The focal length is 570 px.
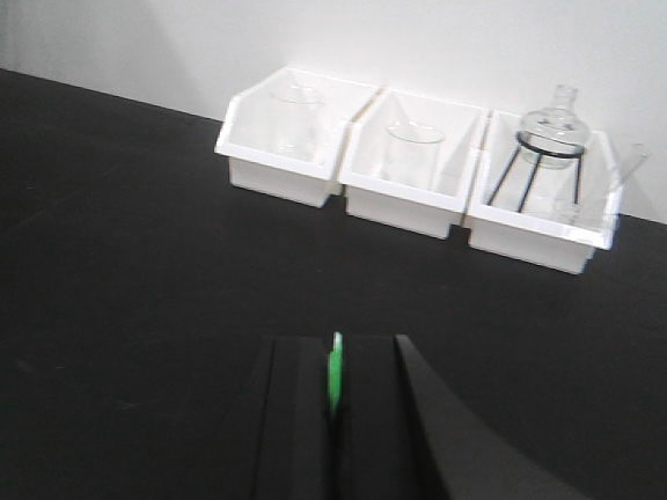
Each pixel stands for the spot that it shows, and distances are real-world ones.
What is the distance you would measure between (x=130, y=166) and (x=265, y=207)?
0.679ft

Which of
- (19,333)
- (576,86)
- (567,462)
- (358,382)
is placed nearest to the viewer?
(358,382)

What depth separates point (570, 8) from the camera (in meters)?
0.73

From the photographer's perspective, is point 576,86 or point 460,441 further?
point 576,86

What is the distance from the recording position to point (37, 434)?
0.41 meters

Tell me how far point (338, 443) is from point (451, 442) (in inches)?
0.72

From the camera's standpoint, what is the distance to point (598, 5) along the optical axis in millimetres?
717

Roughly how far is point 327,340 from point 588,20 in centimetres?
54.5

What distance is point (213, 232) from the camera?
25.87 inches

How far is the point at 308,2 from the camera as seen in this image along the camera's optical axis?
819mm

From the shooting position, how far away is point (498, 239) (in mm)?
676

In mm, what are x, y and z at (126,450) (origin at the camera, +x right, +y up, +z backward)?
(-144, -140, -408)

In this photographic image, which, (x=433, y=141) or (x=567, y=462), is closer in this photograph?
(x=567, y=462)

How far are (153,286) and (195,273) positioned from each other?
0.04 meters

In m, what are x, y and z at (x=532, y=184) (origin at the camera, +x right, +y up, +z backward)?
(0.230, 0.076, -0.662)

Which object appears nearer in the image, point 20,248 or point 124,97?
point 20,248

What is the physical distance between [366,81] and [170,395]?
22.47 inches

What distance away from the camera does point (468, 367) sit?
20.37 inches

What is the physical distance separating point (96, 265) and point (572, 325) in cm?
48.6

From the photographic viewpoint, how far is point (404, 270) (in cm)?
63.7

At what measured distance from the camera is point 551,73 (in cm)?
77.4

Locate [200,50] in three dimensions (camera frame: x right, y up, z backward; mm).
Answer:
(-212, 321, -905)

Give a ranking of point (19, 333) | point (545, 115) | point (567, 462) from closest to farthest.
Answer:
point (567, 462) → point (19, 333) → point (545, 115)
